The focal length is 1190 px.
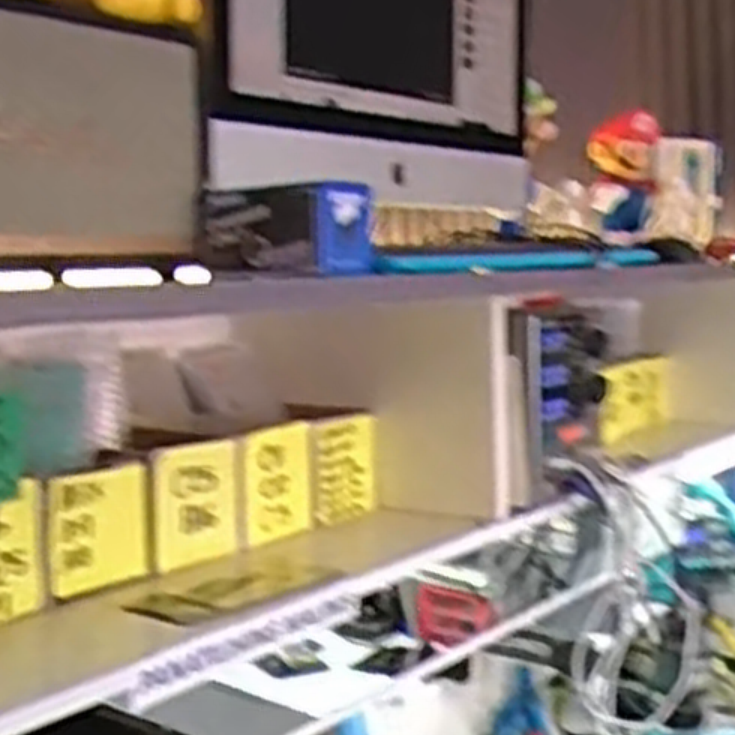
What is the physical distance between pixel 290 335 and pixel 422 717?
0.558 meters

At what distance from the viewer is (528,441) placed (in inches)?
40.88

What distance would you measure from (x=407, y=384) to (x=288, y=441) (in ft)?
0.532

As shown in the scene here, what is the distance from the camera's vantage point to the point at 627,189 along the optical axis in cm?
157.7

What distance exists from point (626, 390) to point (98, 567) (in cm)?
88.8

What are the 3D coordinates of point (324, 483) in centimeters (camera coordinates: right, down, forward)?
(-3.7, 10.2, 103.8)

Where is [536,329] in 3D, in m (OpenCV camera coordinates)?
(0.146, -0.033, 1.034)

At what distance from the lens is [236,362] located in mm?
1153

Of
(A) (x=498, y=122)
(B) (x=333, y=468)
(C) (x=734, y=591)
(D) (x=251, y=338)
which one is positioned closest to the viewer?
(B) (x=333, y=468)

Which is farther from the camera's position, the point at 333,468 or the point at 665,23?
the point at 665,23

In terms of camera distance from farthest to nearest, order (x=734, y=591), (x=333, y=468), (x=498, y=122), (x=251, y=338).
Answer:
(x=734, y=591), (x=498, y=122), (x=251, y=338), (x=333, y=468)

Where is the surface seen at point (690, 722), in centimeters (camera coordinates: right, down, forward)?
(30.0, 32.9, 111.7)

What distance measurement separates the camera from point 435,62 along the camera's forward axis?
3.899 feet

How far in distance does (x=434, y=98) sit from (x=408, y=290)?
40.6 centimetres

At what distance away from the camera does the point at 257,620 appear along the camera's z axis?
2.539 feet

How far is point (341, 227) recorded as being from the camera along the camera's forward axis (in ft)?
2.743

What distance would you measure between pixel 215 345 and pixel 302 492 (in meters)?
0.197

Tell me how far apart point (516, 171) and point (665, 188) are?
1.194 ft

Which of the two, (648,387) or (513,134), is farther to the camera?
(648,387)

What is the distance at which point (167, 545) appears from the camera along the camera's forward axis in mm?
891

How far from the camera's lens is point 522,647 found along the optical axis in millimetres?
1481

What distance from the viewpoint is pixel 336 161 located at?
1.068 metres
